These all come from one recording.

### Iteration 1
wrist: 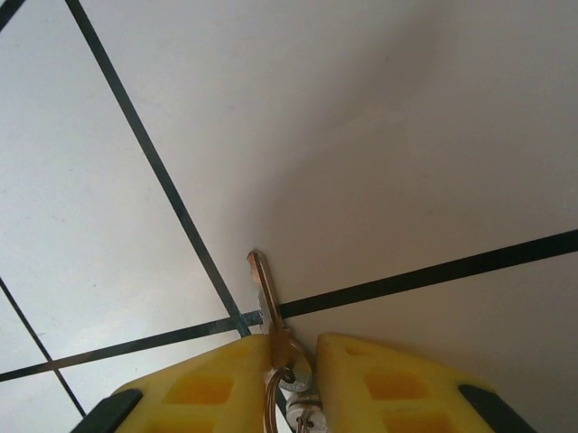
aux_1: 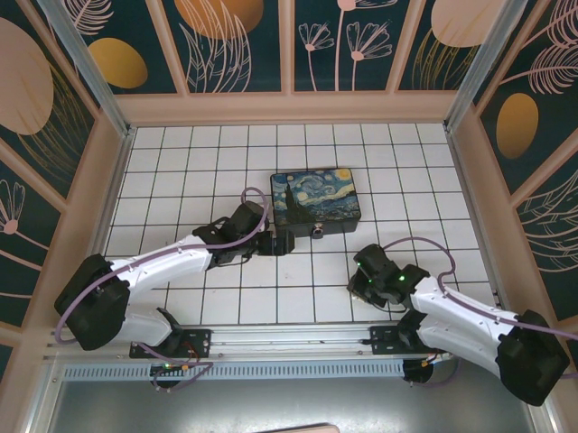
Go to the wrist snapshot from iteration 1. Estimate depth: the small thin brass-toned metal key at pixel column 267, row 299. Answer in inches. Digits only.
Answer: 3.5
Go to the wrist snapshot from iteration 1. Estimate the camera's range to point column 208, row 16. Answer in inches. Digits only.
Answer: 2.9

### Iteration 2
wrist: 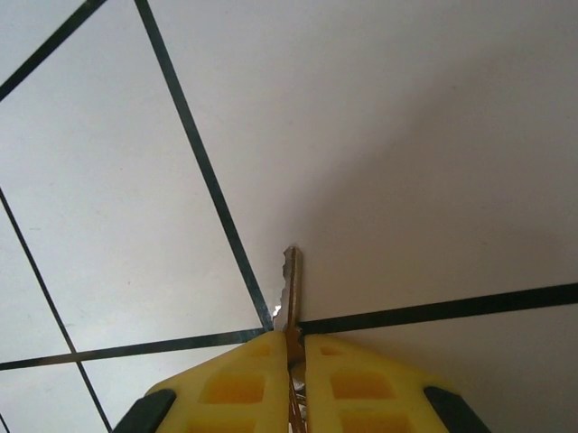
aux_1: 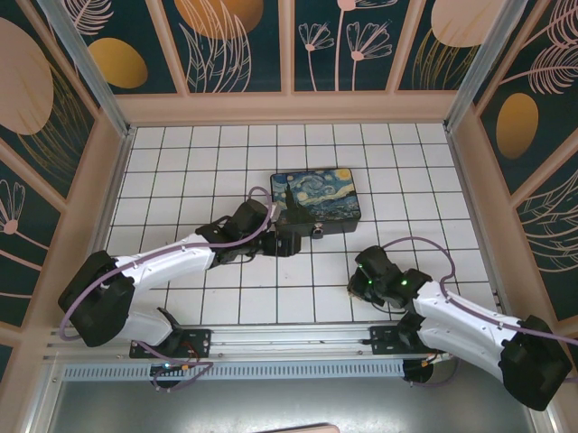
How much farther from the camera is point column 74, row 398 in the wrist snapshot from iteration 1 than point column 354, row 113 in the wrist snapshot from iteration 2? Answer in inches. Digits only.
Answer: 2.9
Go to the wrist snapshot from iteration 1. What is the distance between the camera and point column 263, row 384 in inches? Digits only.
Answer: 3.1
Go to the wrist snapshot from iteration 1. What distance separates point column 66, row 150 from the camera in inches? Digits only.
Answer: 4.0
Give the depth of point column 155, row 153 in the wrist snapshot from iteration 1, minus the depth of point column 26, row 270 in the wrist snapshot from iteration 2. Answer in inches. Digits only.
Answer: -2.2
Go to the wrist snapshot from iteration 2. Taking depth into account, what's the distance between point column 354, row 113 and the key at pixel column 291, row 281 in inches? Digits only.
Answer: 1.7
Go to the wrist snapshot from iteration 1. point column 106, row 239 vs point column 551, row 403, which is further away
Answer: point column 106, row 239
